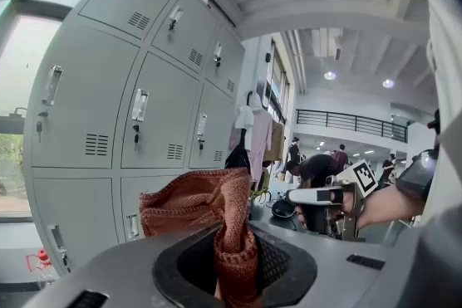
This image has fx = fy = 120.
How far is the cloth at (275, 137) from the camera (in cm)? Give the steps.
Actual size ≈ 55.7 cm
Opposite edges: (272, 161), (277, 122)
Size in the image = √((277 - 272)² + (161 - 122)²) = 39 px
Depth = focal length · actual size / size in the image = 120 · 55.7 / 39 = 171.4 cm
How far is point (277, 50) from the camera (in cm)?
305.4
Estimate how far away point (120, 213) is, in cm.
34.0
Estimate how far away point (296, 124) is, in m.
4.71
